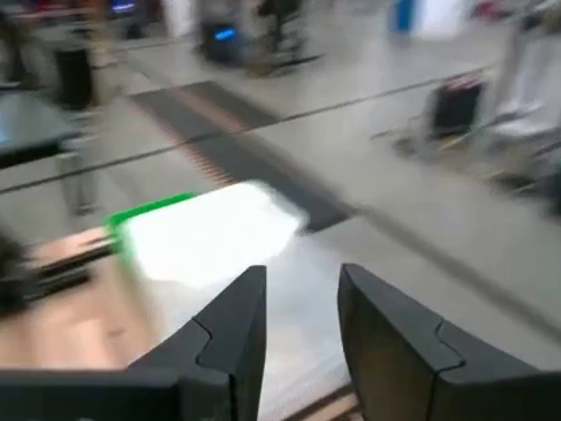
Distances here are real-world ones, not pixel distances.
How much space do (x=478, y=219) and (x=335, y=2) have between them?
411.5 cm

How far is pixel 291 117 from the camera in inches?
155.58

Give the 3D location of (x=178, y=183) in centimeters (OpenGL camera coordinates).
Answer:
(-66.8, 17.5, -284.4)

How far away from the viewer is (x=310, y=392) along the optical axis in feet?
1.547

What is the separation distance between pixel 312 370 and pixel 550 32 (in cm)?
311.2

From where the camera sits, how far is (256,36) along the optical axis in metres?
4.586

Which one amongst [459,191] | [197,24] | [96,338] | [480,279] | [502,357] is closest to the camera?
[502,357]

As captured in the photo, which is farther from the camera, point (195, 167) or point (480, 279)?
point (195, 167)

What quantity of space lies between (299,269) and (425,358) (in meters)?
0.481

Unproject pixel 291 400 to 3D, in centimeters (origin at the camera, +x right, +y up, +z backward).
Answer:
(1.1, -20.1, -46.4)

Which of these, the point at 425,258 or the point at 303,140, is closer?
the point at 425,258

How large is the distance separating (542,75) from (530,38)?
0.569m

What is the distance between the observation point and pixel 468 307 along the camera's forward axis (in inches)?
77.67

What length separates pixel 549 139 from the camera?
10.683 ft

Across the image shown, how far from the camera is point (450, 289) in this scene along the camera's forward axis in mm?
2070

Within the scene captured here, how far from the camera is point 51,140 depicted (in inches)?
44.65

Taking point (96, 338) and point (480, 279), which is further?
point (480, 279)

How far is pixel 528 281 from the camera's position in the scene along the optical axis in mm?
2123

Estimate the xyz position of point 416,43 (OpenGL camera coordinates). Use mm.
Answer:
(1737, 2140, -5686)

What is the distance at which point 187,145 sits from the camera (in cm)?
338.7

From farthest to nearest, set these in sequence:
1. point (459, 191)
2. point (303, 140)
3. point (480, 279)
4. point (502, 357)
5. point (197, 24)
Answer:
1. point (197, 24)
2. point (303, 140)
3. point (459, 191)
4. point (480, 279)
5. point (502, 357)

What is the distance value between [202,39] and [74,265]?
4248 mm

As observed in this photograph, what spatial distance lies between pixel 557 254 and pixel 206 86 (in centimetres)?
349.3
